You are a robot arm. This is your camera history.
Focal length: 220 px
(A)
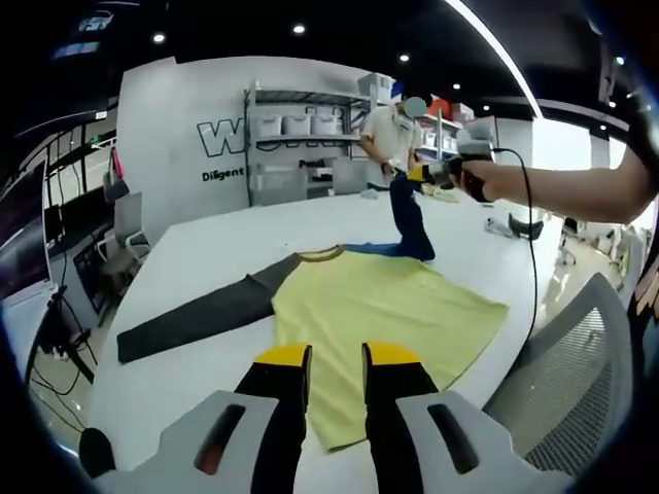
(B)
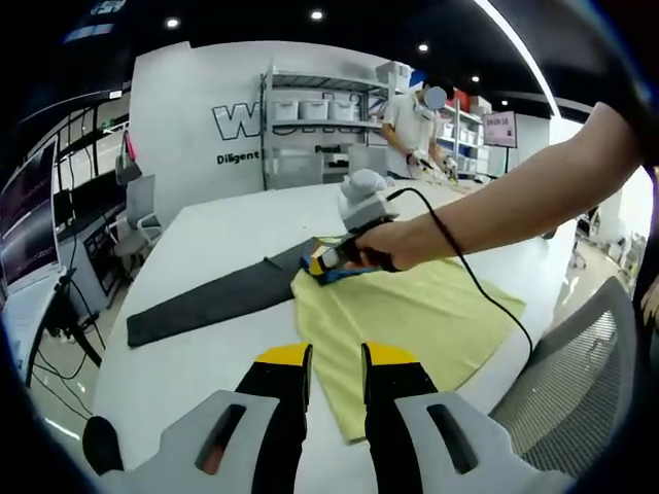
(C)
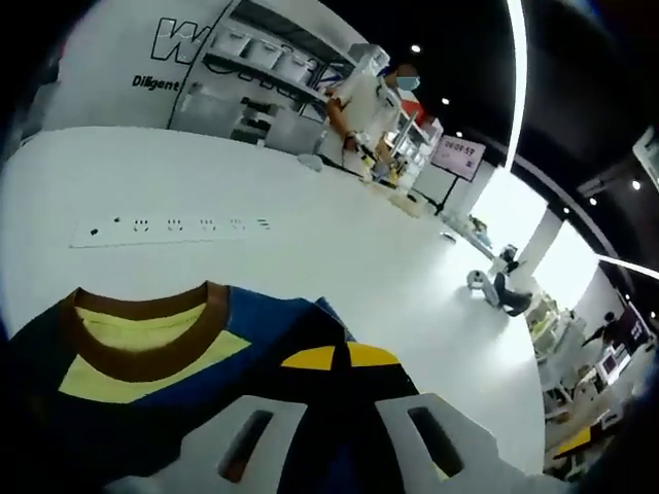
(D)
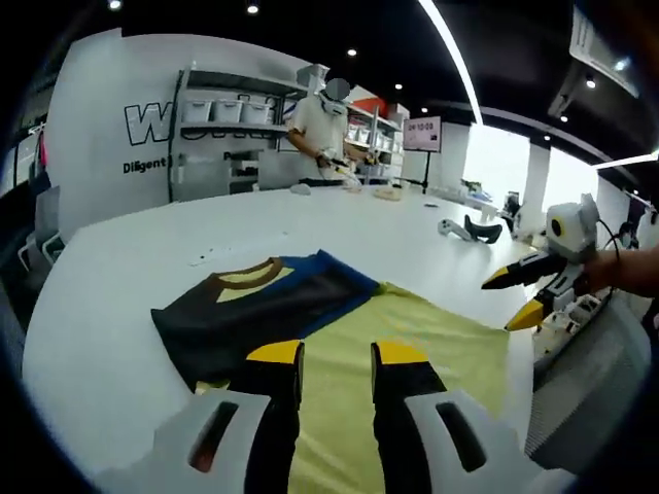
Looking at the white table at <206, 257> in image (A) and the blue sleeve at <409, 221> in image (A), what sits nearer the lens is the blue sleeve.
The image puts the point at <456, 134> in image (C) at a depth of 431.8 centimetres.
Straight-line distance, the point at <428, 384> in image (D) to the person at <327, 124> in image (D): 156.5 centimetres.
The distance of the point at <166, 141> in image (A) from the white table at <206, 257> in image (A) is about 234.5 centimetres.
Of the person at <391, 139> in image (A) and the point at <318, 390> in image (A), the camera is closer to the point at <318, 390> in image (A).
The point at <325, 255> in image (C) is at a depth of 30.0 centimetres.
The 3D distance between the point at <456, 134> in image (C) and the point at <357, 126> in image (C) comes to 483.2 centimetres.
